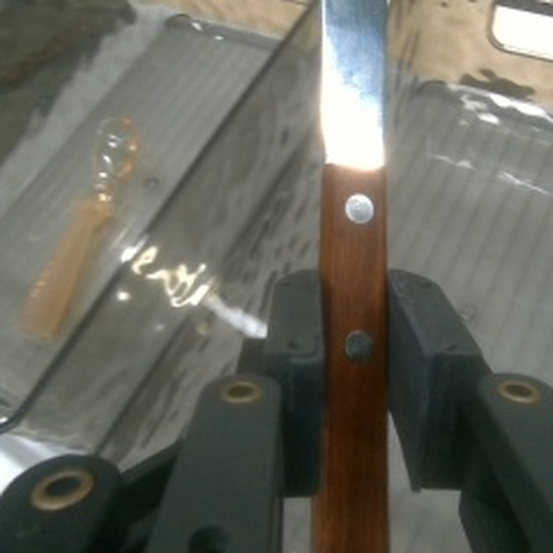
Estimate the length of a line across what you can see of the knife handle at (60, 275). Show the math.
True size ≈ 7.8 cm
Edges: (33, 337), (94, 198)
Size in the image = √((94 − 33)² + (337 − 198)²) = 152 px
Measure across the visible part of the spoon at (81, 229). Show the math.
True size ≈ 12.9 cm
Edges: (35, 338), (128, 120)
Size in the image = √((128 − 35)² + (338 − 120)²) = 237 px
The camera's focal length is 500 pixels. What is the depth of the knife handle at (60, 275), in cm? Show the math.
Distance from the camera = focal length × true size ÷ size in the image = 500 × 7.8 ÷ 152 = 25.7 cm
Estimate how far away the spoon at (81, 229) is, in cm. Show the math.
Distance from the camera = focal length × true size ÷ size in the image = 500 × 12.9 ÷ 237 = 27.2 cm
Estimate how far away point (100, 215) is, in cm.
26.6
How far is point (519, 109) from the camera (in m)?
0.27
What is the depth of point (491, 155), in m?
0.26
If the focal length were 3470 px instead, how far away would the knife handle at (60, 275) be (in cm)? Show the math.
Distance from the camera = focal length × true size ÷ size in the image = 3470 × 7.8 ÷ 152 = 178.1 cm
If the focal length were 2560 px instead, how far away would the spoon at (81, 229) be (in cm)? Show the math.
Distance from the camera = focal length × true size ÷ size in the image = 2560 × 12.9 ÷ 237 = 139.3 cm
